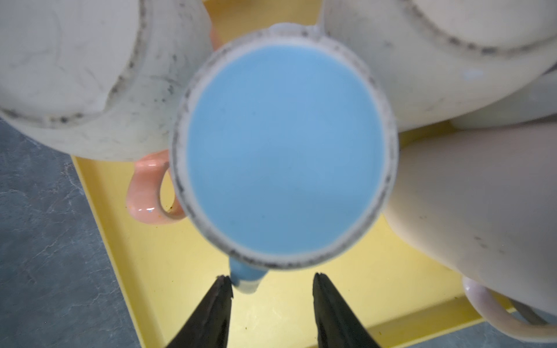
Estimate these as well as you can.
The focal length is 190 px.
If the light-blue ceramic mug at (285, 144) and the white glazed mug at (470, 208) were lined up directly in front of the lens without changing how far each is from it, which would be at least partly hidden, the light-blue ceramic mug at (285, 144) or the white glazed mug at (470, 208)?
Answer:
The white glazed mug.
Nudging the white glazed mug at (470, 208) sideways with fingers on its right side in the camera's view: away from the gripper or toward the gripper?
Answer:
Toward the gripper.
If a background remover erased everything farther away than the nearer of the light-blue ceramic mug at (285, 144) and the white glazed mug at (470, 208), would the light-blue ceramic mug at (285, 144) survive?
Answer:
Yes.
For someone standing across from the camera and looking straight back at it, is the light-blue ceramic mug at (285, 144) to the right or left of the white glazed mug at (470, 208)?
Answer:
Right.
